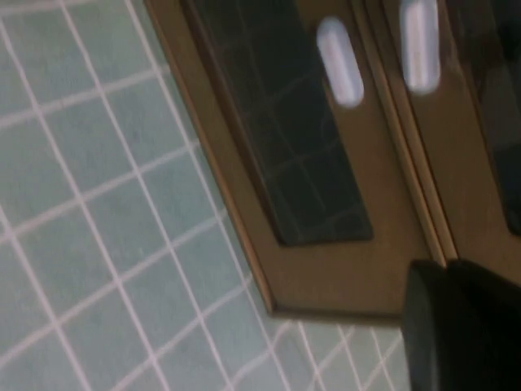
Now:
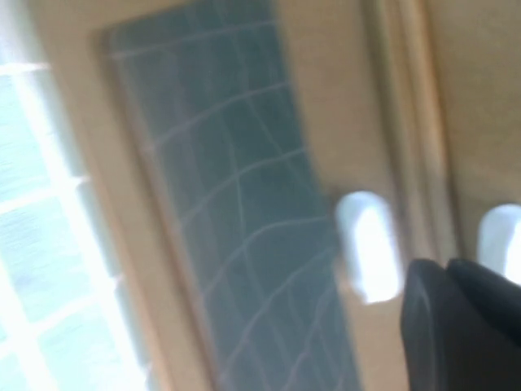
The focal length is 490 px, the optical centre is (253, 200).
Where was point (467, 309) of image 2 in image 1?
on the gripper
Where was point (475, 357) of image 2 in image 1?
on the gripper
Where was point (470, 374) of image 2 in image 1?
on the gripper
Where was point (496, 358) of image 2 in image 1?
on the gripper
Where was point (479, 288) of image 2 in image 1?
on the gripper
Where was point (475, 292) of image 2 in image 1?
on the gripper
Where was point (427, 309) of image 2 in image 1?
on the gripper
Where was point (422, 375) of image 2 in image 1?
on the gripper
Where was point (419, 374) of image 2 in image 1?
on the gripper
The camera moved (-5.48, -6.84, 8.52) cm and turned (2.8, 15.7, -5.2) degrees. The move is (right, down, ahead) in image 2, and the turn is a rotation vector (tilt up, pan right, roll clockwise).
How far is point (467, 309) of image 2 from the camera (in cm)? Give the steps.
Same point in image 1: it moves with the camera, so can't triangulate
Depth ~ 8.9 cm
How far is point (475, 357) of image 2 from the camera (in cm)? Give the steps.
Same point in image 1: it moves with the camera, so can't triangulate
Depth ~ 7.3 cm
